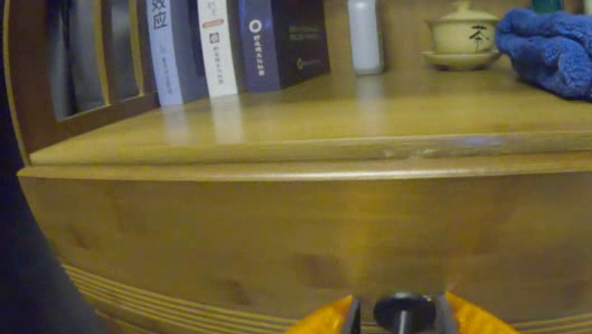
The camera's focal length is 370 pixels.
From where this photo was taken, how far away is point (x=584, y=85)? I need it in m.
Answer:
0.139
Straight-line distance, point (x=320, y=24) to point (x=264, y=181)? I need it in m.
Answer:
0.378
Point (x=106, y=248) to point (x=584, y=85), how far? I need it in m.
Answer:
0.283
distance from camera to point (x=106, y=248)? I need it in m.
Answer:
0.193
